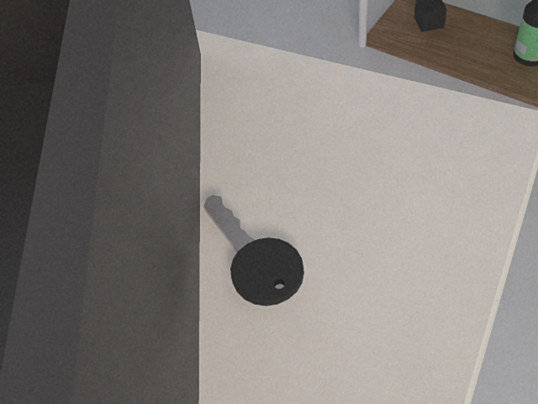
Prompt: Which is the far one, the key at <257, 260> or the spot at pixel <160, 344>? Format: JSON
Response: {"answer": "key at <257, 260>"}

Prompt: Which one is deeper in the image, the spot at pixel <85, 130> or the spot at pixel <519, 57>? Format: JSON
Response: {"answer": "spot at pixel <519, 57>"}

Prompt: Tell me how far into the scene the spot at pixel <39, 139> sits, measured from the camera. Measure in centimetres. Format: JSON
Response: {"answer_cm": 30.6}

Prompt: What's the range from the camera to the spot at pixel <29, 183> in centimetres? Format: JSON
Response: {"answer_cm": 29.1}

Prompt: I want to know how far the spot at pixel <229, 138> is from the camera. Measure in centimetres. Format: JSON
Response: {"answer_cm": 30.1}

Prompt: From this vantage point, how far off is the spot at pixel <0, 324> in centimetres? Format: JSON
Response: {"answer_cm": 25.2}

